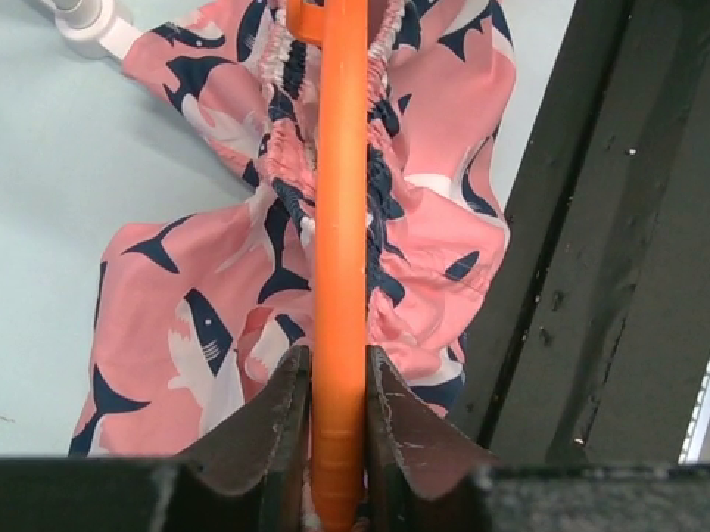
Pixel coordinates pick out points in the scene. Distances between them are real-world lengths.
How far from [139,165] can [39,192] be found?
9.2 centimetres

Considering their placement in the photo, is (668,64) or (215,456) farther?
(668,64)

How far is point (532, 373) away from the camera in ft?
1.316

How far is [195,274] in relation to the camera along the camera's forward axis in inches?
15.38

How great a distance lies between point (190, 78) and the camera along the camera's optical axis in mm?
398

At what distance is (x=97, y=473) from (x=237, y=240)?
359 millimetres

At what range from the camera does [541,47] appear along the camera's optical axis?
45.7 cm

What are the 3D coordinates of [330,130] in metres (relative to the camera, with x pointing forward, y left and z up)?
(0.131, 0.006, 0.030)

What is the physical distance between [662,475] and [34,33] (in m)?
0.615

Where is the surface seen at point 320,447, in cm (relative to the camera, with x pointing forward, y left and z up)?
(11.3, 0.7, -3.6)

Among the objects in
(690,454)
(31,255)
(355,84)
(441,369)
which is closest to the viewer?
(355,84)

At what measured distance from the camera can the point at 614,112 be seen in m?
0.436

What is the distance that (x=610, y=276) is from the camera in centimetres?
40.9

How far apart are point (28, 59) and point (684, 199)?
55.3 cm

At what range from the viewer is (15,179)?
0.488m

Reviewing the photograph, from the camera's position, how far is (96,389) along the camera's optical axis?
37.9 cm

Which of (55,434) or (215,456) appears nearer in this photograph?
(215,456)

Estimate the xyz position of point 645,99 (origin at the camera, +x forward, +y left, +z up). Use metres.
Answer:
(0.435, -0.216, 0.124)

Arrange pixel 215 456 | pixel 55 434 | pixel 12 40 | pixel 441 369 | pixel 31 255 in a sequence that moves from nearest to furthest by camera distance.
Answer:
1. pixel 215 456
2. pixel 441 369
3. pixel 55 434
4. pixel 31 255
5. pixel 12 40

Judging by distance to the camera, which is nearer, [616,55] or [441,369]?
[441,369]

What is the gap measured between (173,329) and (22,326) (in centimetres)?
16.0

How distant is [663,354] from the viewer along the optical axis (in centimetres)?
39.2

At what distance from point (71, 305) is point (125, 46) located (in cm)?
21.9
